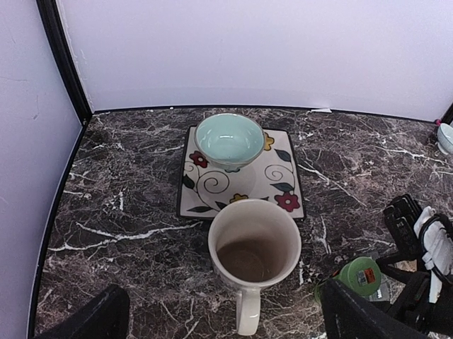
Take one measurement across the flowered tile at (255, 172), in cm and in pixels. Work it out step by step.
Actual size ≈ 20.8 cm
Edges: (181, 172), (297, 172)
Apparent size = 297 - 181 = 116 px
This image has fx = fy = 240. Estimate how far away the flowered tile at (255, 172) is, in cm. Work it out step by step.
Distance = focal length * actual size / apparent size = 240 * 20.8 / 116 = 43.0 cm
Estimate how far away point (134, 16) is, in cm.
40.0
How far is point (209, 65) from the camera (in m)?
0.503
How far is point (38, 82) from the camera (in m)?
0.373
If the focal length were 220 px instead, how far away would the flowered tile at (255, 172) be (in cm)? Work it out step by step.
Distance = focal length * actual size / apparent size = 220 * 20.8 / 116 = 39.4 cm
